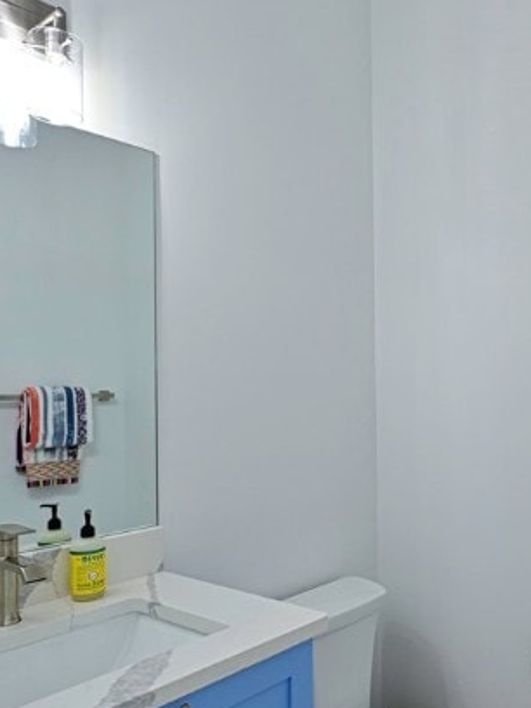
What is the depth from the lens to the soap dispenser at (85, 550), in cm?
142.6
